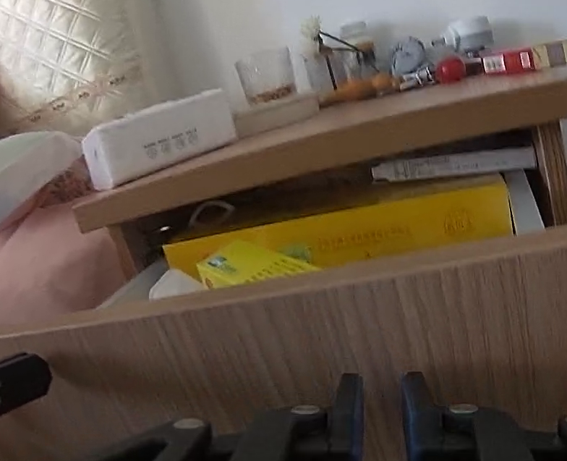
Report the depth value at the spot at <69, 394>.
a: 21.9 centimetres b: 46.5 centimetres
a: 21.9 centimetres
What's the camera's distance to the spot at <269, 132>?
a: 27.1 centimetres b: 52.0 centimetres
b: 52.0 centimetres
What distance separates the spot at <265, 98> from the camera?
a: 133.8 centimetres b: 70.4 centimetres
b: 70.4 centimetres
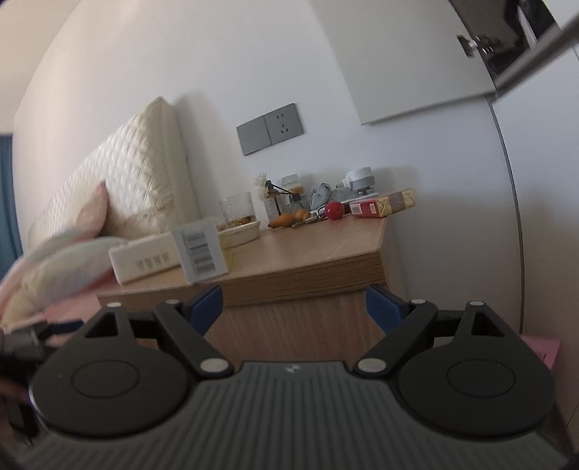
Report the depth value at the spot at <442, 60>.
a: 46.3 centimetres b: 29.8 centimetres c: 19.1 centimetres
a: 46.3 centimetres
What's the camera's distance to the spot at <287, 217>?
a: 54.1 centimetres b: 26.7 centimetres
a: 54.1 centimetres
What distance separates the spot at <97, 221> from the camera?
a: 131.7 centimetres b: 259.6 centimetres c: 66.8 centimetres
c: 66.8 centimetres
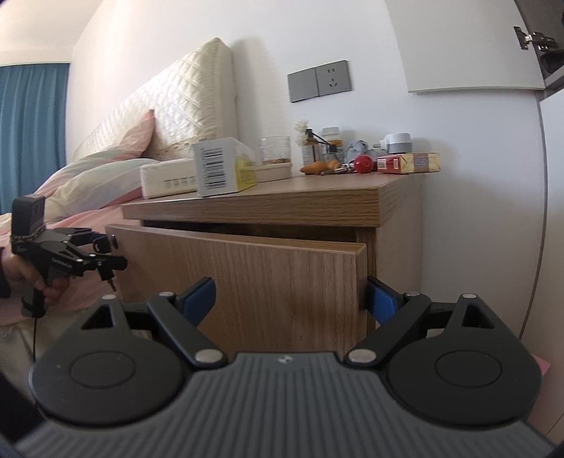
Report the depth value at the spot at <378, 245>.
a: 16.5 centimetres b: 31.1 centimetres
a: 16.5 centimetres
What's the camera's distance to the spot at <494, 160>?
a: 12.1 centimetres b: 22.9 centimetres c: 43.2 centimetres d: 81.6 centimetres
c: 43.2 centimetres
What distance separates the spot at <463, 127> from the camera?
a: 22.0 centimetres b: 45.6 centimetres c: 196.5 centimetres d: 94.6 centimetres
b: 45.6 centimetres
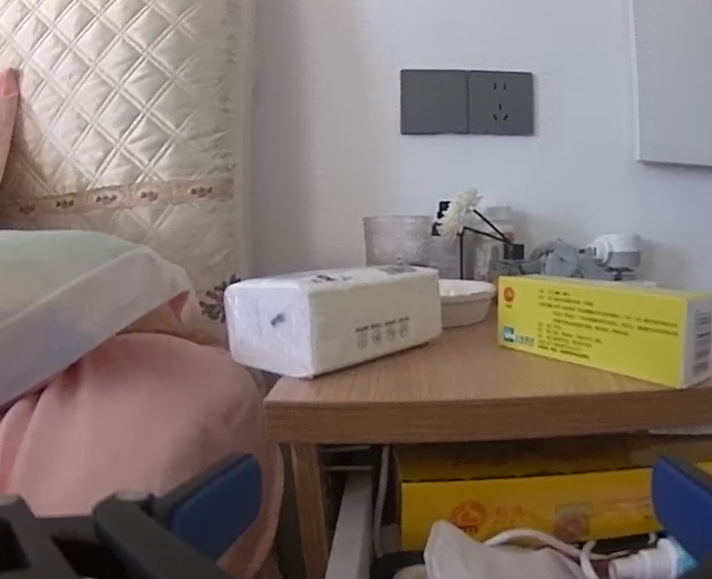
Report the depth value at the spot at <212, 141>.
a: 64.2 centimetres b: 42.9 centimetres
a: 64.2 centimetres
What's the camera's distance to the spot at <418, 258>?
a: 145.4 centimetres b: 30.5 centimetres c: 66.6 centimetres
c: 66.6 centimetres
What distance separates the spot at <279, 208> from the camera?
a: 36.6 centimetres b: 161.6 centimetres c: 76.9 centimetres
c: 76.9 centimetres
